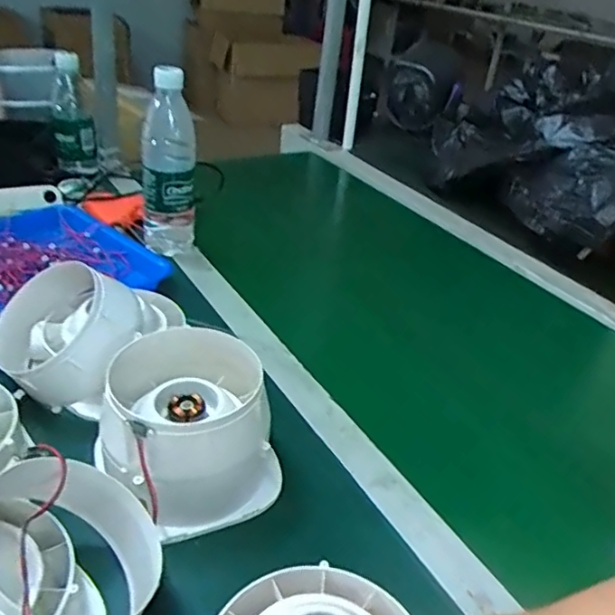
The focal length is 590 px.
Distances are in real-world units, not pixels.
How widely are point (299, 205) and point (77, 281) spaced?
77.7 centimetres

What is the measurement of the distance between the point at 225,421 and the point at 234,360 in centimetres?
10.8

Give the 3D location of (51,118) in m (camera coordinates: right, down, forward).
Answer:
(-0.403, -0.298, 0.933)

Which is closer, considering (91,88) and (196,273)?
(196,273)

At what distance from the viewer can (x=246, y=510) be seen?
1.488 feet

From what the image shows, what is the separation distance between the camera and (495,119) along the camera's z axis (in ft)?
2.95

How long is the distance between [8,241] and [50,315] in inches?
9.70

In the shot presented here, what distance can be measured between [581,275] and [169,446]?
0.76 meters

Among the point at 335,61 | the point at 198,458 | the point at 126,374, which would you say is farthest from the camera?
the point at 335,61

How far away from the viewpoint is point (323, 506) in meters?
0.48

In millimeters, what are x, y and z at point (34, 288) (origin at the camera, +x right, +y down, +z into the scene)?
(-252, -18, 549)

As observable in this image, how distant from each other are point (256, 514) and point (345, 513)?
0.07m

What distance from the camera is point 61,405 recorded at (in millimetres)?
517

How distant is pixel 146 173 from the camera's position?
28.74 inches

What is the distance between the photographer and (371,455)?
51.3cm

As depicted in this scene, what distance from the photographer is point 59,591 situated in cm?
34.1

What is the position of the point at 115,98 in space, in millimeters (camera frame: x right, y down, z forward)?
(-332, -361, 1024)

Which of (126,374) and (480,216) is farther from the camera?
(480,216)

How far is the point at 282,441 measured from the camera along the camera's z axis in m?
0.47

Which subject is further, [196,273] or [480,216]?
[480,216]

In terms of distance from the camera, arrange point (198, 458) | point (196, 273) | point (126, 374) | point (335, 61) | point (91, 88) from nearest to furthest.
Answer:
point (198, 458) → point (126, 374) → point (196, 273) → point (91, 88) → point (335, 61)

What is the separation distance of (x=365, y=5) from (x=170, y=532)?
983 millimetres

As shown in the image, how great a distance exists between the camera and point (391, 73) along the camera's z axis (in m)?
1.27
